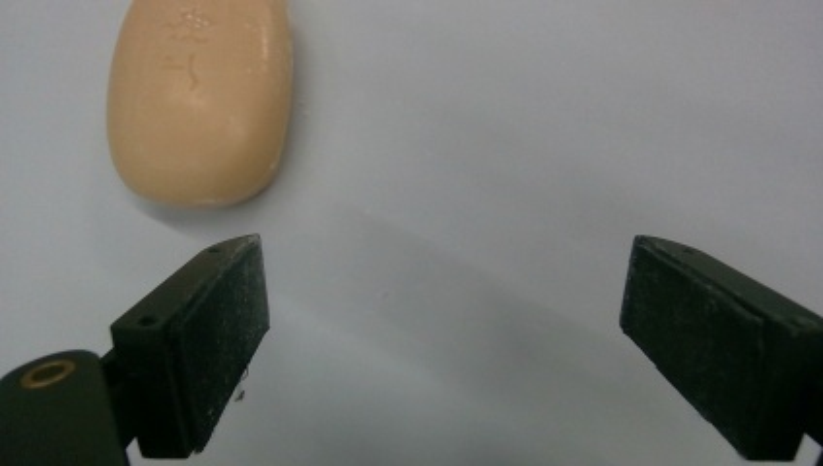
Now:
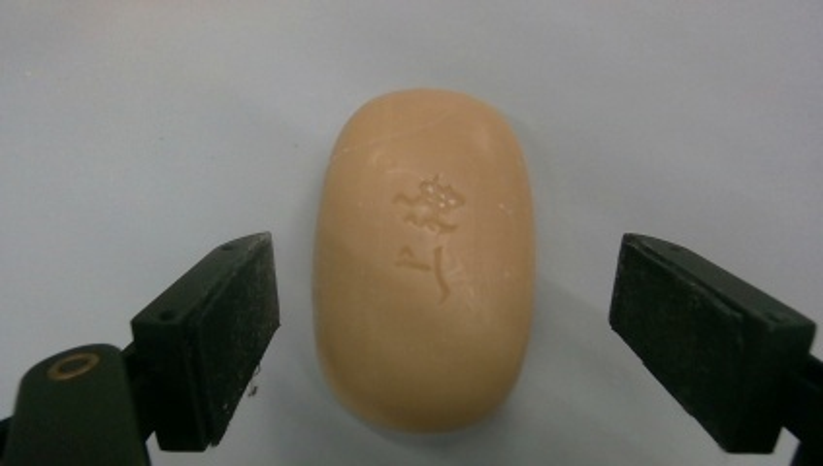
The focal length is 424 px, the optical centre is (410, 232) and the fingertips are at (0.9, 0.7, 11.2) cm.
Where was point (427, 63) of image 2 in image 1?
out of view
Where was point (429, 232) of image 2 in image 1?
[186, 45]
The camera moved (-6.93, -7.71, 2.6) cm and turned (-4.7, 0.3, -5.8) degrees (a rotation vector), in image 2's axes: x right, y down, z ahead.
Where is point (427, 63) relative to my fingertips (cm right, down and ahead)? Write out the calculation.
Match in image 1: out of view, so can't triangulate
Estimated depth ≈ 13.8 cm
Right of the camera = (x - centre x) * depth / focal length = (427 - 410) * 13.8 / 424 = 0.6 cm
Down from the camera = (y - centre y) * depth / focal length = (63 - 232) * 13.8 / 424 = -5.5 cm
From the fingertips = (right, down, depth) - fingertips = (0.6, -5.5, 13.8) - (0.9, 0.7, 11.2) = (-0.3, -6.2, 2.6) cm
Between the fingers? no
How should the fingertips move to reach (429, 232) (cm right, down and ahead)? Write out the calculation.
Match in image 1: (186, 45)
Lens distortion: small
Corrected for the turn = (186, 45) rotated by (4.7, -0.3, 5.8) degrees = (196, -22)
Disparity in y = -22 - 232 = -254 px
Pixels from centre = -22 - 232 = -254 px
Depth = (focal length * move down - pixels from centre * move ahead) / disparity = (424 * (-7.71) - (-254) * 2.6) / (-254) = (-3269.04 - (-660.4)) / (-254) = -2608.64 / (-254) = 10.3 cm
Right of the camera = (x - centre x) * depth / focal length = (429 - 410) * 10.3 / 424 = 0.5 cm
Down from the camera = (y - centre y) * depth / focal length = (232 - 232) * 10.3 / 424 = 0.0 cm
From the fingertips = (right, down, depth) - fingertips = (0.5, 0.0, 10.3) - (0.9, 0.7, 11.2) = (-0.4, -0.7, -0.9) cm
Between the fingers? yes
